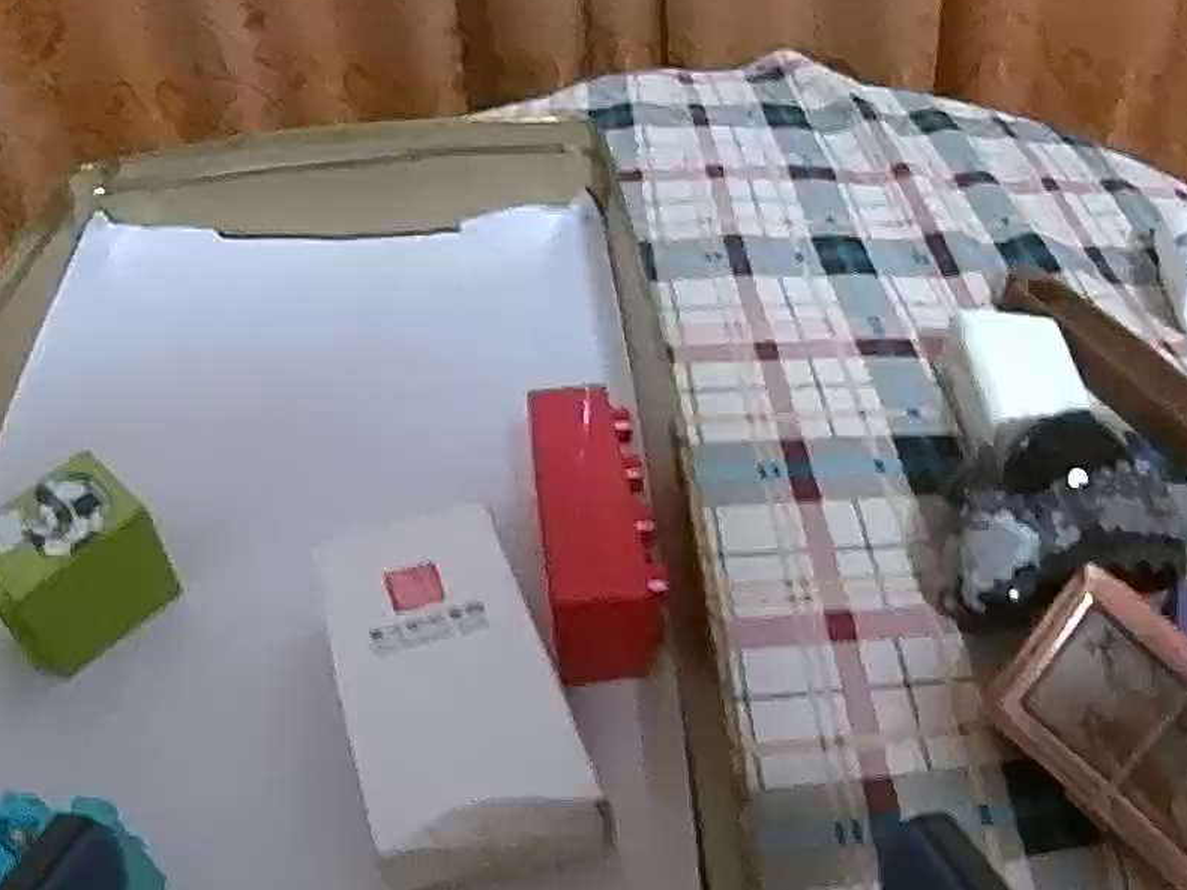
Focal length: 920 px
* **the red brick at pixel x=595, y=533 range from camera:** 185 mm
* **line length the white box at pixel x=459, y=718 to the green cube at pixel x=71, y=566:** 95 mm
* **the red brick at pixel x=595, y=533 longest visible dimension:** 69 mm
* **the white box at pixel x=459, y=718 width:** 41 mm
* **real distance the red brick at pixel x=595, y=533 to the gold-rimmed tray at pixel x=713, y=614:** 38 mm
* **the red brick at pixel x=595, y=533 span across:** 24 mm
